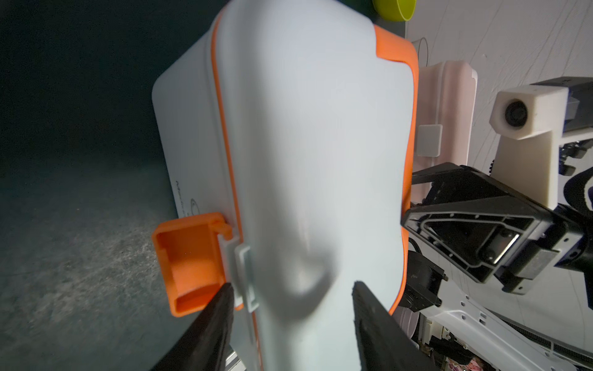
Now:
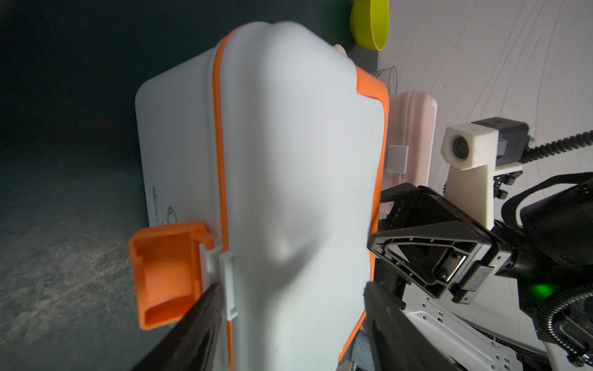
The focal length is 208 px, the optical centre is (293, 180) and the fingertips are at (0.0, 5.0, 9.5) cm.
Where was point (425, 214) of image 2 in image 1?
[468, 193]
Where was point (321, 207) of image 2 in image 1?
[341, 188]
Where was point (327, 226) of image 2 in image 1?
[351, 207]
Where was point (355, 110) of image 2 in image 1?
[376, 78]
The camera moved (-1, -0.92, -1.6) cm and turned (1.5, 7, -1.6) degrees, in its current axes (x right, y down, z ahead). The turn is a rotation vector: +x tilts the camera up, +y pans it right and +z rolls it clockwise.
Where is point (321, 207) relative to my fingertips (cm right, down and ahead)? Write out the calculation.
Same point in image 1: (341, 188)
Lens distortion: small, but non-square pixels can throw off triangulation
Depth ≈ 11.1 cm
Right of the camera = (x − centre x) × depth ÷ focal length = (321 − 293) × 11.1 ÷ 208 = 1.5 cm
Down from the camera = (y − centre y) × depth ÷ focal length = (207 − 180) × 11.1 ÷ 208 = 1.4 cm
Offset = (right, down, depth) − fingertips = (1.5, 1.4, 11.1) − (0.0, 5.0, 9.5) = (1.5, -3.6, 1.6) cm
Between the fingers? no
